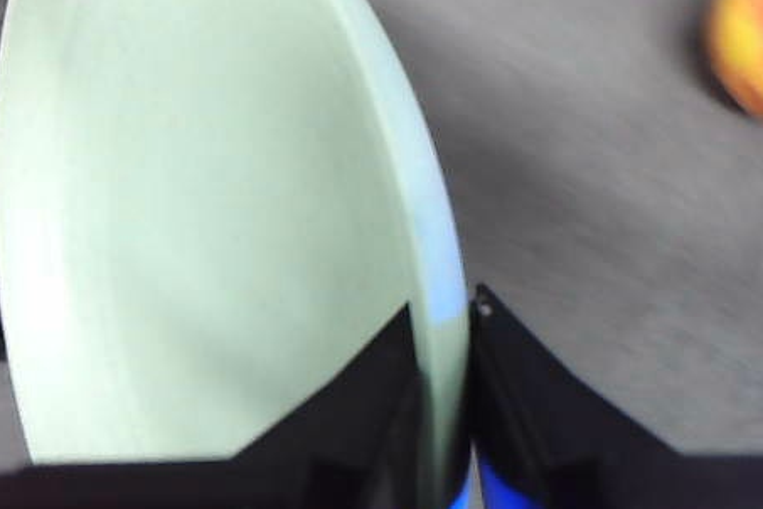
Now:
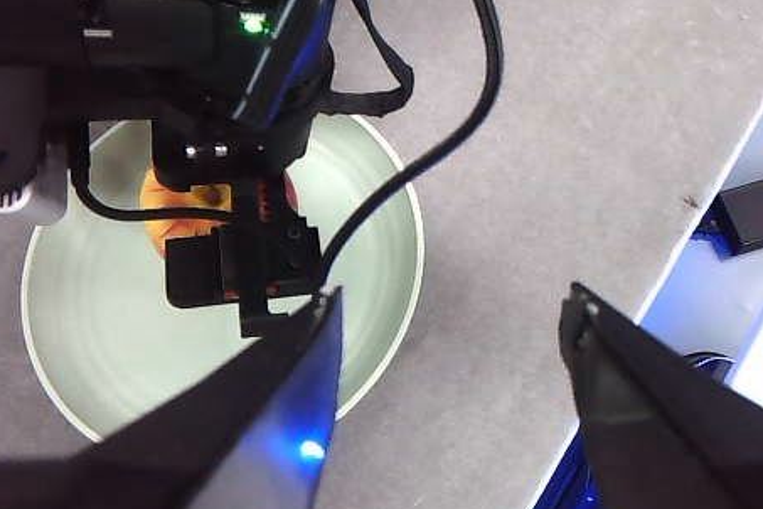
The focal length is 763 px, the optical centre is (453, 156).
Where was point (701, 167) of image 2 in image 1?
out of view
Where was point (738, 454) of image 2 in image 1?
on the gripper
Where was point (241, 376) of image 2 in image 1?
on the gripper
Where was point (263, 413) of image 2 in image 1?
on the gripper
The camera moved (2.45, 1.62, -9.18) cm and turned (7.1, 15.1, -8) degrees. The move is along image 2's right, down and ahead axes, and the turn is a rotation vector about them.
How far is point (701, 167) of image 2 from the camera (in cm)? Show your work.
Match in image 1: out of view, so can't triangulate
Depth by eye ≈ 42.6 cm
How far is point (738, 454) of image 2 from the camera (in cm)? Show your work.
Match in image 1: it moves with the camera, so can't triangulate
Depth by eye ≈ 7.8 cm
